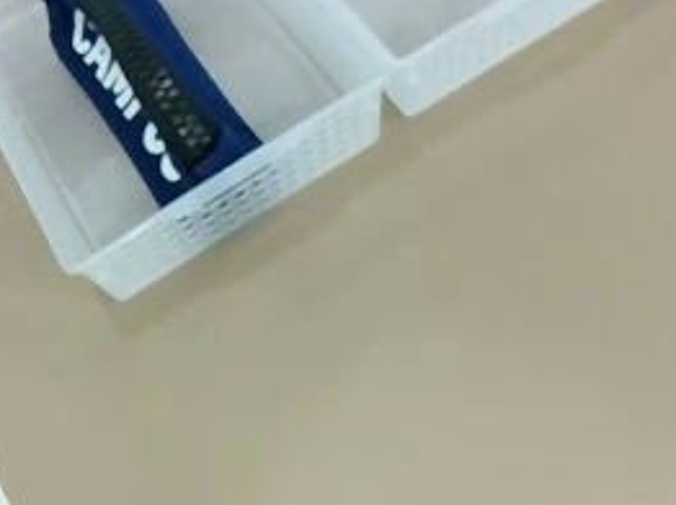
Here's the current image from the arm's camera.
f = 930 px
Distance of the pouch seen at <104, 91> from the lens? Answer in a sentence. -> The camera's distance to the pouch seen at <104, 91> comes out to 59.1cm.
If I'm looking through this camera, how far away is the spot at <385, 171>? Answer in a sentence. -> From the viewpoint of this photo, the spot at <385, 171> is 57.4cm away.
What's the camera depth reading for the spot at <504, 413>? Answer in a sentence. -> Judging by eye, the spot at <504, 413> is 50.3cm from the camera.
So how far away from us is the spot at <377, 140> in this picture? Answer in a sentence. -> The range from the camera to the spot at <377, 140> is 58.4cm.
